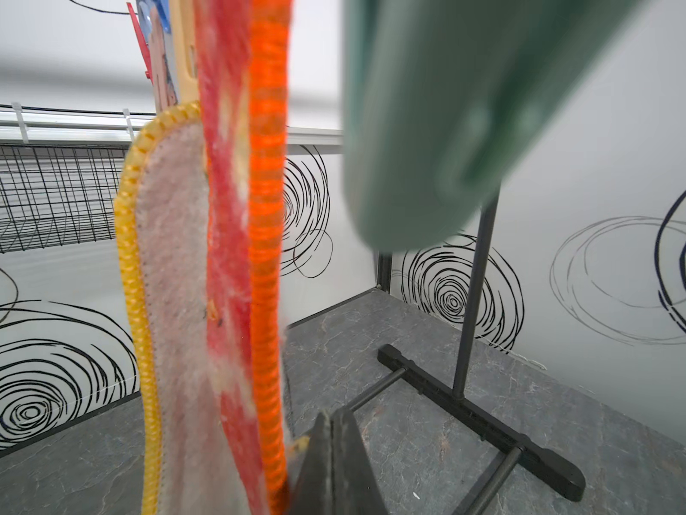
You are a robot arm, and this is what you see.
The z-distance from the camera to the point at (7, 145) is 0.32 metres.
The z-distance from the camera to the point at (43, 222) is 0.38 metres.
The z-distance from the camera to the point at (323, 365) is 0.55 metres.
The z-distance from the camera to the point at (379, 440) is 0.41 metres.
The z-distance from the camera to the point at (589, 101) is 0.45 metres.
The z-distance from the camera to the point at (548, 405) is 0.47 metres.
